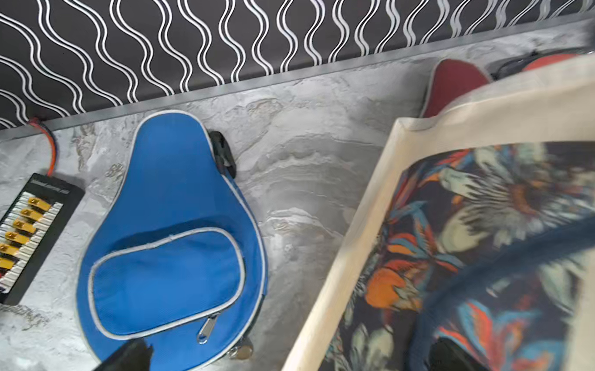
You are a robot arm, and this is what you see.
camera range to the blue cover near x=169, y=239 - 12 in
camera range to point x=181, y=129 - 15 in
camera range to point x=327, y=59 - 20 in
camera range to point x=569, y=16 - 21 in
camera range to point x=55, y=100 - 17 in
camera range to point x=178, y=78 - 18 in
